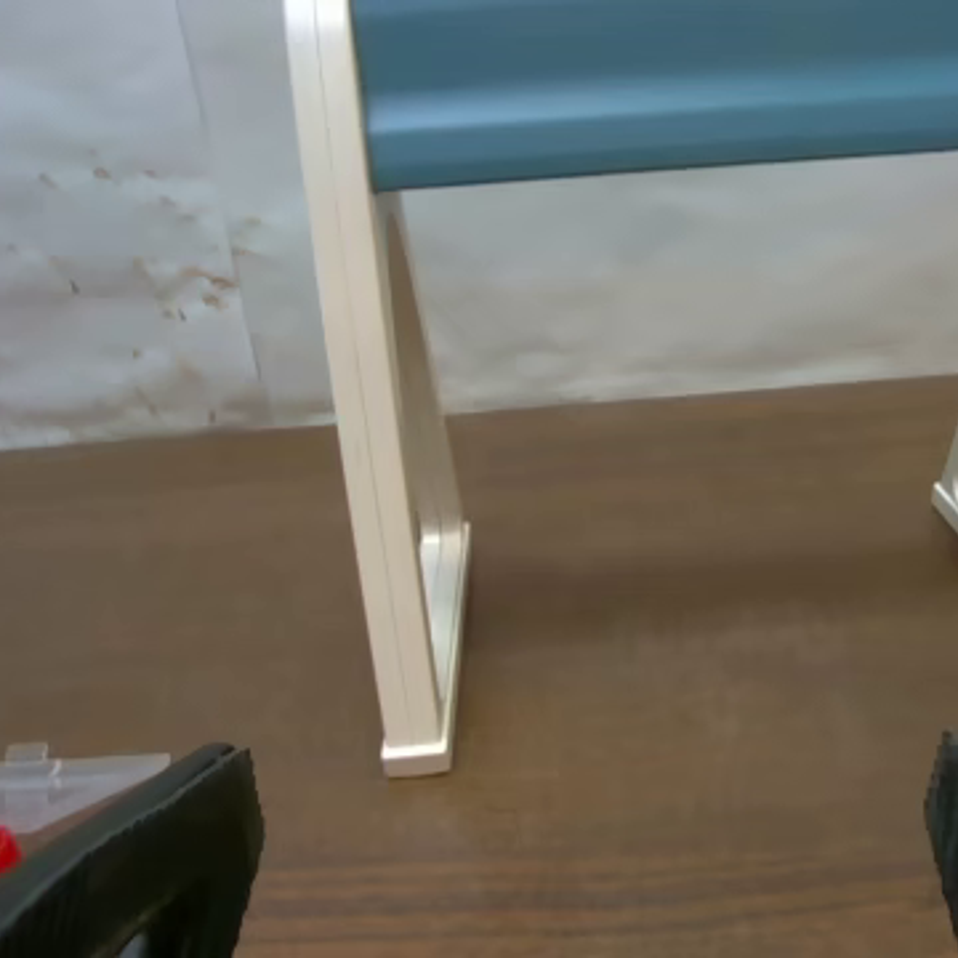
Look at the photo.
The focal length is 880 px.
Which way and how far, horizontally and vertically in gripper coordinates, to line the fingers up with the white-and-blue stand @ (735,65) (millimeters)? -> right: 42 mm / up: 59 mm
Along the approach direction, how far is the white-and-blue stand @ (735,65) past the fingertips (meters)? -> about 0.250 m
